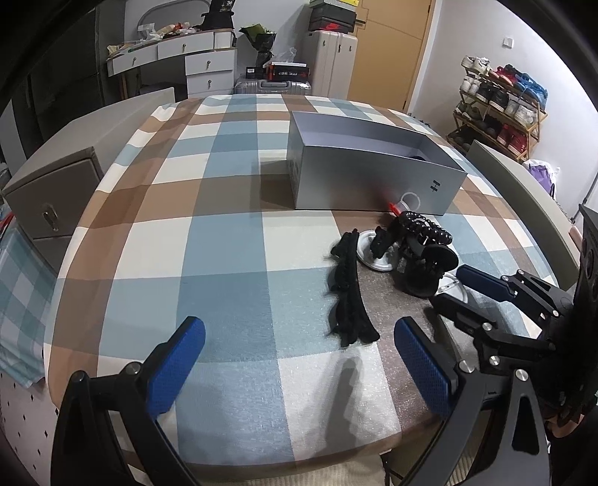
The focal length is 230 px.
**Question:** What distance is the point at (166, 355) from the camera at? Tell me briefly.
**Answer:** Roughly 7.4 centimeters from the viewpoint.

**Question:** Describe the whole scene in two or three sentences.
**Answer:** A table with a checked cloth in blue, brown and white fills most of the view, with an open grey box and some black items on its right side. Black gripper jaws with blue pads reach in from the bottom, and another similar gripper is at the right edge. Behind the table are white drawers, a wooden door and a rack full of shoes.

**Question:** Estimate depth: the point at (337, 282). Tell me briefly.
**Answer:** Looks like 15.9 centimeters.

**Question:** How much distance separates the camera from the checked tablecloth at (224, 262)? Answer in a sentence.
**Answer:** I'd say 16.4 centimeters.

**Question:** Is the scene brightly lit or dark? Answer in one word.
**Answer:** Bright

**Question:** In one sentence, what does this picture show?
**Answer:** It shows a robot gripper's view of a cloth-covered table in a room, with an open box and a few black objects on it.

